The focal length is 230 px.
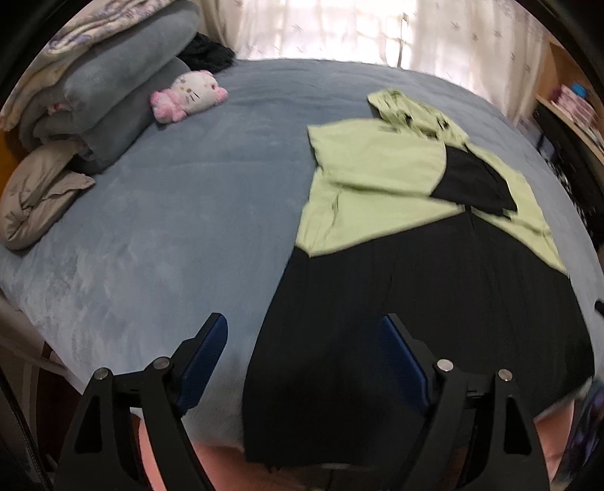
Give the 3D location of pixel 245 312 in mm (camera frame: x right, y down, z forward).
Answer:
(-58, 59, 231)

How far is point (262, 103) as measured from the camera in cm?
54.3

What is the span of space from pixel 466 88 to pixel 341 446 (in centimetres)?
160.3

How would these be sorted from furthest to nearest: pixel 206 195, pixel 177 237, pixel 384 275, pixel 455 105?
1. pixel 455 105
2. pixel 206 195
3. pixel 177 237
4. pixel 384 275

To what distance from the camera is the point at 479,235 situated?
0.929 ft

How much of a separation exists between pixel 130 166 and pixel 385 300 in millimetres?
598

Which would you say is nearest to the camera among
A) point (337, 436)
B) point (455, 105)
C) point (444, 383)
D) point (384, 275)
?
point (444, 383)

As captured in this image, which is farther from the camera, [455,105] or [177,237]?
[455,105]

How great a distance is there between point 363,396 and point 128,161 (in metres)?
0.668

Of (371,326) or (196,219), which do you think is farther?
(196,219)

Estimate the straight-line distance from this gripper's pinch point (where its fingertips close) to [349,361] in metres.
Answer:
0.094

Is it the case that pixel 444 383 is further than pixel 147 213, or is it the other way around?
pixel 147 213

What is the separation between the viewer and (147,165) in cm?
41.2

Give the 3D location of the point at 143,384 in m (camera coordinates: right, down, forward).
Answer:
(-0.053, 0.043, 0.055)

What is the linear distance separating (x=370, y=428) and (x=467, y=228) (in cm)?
30.6

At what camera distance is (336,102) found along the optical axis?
537 mm

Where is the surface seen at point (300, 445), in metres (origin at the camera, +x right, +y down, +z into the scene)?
(0.000, 0.155, 0.144)

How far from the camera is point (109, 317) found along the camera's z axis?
214 mm

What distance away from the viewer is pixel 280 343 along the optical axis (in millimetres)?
201

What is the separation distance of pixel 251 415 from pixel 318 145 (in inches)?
16.80

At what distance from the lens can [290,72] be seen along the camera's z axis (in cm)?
72.2

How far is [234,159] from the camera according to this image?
39.4 centimetres

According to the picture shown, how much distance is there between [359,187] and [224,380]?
303mm

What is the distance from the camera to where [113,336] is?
200 mm

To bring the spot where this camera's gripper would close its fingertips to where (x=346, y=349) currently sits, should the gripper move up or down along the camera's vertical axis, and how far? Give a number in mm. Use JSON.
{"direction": "down", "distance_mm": 50}

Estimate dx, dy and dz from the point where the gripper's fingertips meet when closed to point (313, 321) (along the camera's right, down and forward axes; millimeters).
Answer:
(13, 28, 83)

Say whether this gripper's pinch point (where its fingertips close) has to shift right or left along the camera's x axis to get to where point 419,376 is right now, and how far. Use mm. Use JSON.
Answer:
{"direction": "right", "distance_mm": 42}
